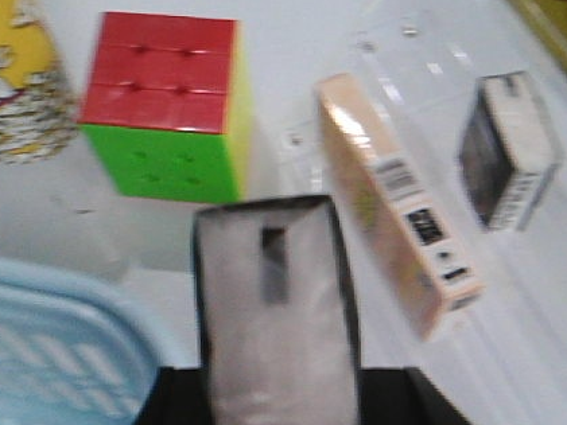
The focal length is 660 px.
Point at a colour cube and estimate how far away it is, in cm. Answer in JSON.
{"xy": [166, 114], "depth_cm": 39.2}
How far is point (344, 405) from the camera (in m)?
0.090
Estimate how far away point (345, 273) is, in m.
0.095
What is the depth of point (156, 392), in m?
0.108
